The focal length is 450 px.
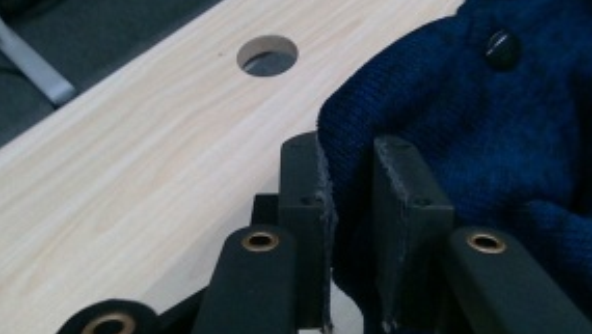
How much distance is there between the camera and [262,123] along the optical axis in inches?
12.61

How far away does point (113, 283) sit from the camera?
264 mm

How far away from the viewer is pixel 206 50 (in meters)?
0.369

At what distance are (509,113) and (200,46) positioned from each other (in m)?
0.294

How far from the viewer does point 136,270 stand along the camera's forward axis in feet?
0.875

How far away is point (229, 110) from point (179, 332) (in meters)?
0.275

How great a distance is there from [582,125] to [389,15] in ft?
0.851

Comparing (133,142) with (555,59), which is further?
(133,142)

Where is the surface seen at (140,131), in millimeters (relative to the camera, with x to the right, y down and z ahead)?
(-112, -26, 325)

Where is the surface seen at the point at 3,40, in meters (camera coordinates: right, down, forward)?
(-0.941, -0.408, 1.431)

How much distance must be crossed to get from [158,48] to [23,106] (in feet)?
3.667

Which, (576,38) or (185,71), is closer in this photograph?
(576,38)

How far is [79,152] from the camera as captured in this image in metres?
0.319

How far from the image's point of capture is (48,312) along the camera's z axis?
0.845 feet

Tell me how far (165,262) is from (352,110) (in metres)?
0.207

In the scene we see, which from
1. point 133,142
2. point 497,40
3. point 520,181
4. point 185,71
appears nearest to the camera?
point 520,181

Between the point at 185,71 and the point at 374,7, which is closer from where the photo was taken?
the point at 185,71

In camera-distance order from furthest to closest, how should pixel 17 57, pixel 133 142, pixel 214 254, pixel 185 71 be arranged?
1. pixel 17 57
2. pixel 185 71
3. pixel 133 142
4. pixel 214 254

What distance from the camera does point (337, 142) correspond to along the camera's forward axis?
93mm

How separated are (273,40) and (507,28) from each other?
0.859ft

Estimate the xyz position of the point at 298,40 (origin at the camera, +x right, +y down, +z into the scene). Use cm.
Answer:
(0.2, -10.5, 36.7)

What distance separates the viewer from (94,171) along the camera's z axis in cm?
30.9

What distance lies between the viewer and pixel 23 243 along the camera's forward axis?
11.15 inches
